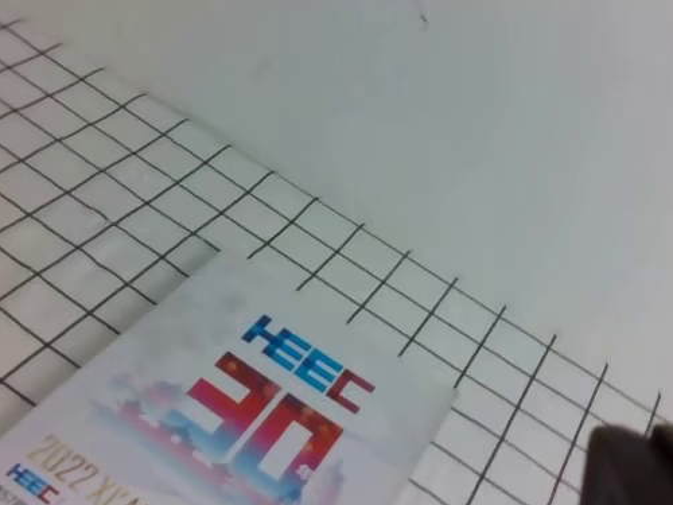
From where the picture was taken, the spot at (x=61, y=267) is about 22.8in away.
The spot at (x=61, y=267) lies at a distance from the spot at (x=537, y=221) of about 14.0in.
In terms of distance to the camera, between the spot at (x=514, y=146) and the spot at (x=172, y=449) the larger belongs to the spot at (x=514, y=146).
From where the picture was taken, the spot at (x=532, y=248) is about 25.7in away.
Straight-line distance, the spot at (x=172, y=449) to the spot at (x=532, y=248): 12.7in.
The z-distance from the camera to the spot at (x=537, y=221) is 25.0in.
